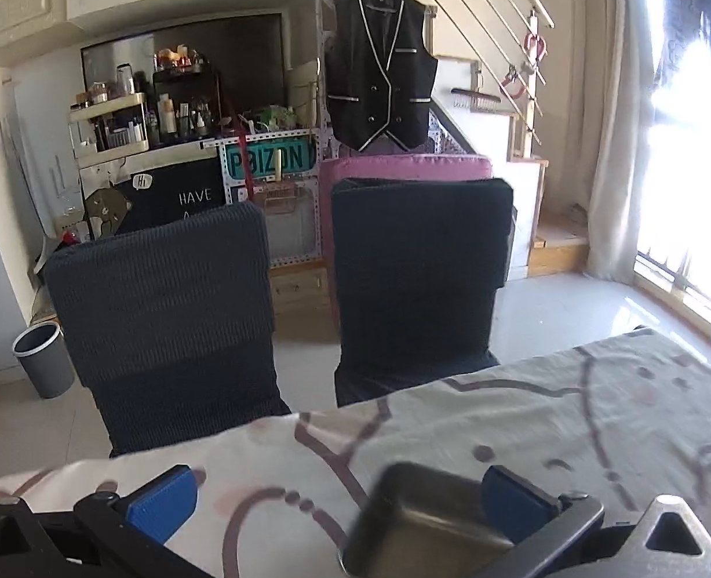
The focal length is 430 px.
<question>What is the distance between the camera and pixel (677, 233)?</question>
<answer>~2.25 m.</answer>
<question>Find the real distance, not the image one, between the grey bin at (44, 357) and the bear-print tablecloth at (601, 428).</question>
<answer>~1.92 m.</answer>
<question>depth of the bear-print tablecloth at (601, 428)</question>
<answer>~0.39 m.</answer>
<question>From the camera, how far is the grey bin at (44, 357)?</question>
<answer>~1.48 m.</answer>
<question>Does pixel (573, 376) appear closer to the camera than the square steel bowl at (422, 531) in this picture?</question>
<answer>No.</answer>
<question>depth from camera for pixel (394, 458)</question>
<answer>~0.37 m.</answer>
